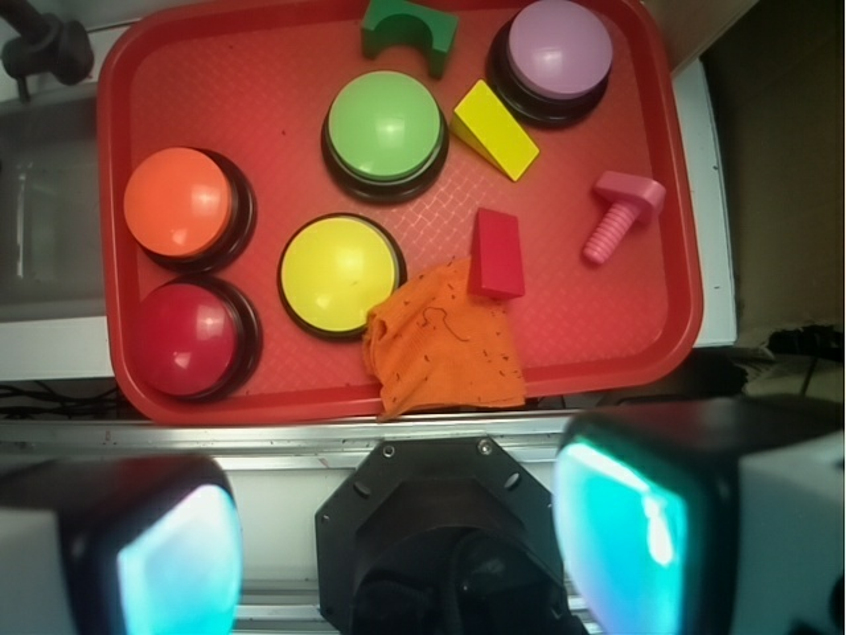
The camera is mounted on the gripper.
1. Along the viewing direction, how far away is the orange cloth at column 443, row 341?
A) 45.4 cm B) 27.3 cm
B
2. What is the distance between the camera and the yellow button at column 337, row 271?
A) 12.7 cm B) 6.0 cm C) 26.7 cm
C
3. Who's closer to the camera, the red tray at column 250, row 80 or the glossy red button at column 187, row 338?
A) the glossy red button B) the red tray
A
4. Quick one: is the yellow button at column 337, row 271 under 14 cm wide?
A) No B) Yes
B
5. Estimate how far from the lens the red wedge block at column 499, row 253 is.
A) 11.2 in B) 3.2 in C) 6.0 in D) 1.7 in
A
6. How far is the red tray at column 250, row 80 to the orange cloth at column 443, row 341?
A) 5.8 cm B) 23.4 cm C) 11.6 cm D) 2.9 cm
B
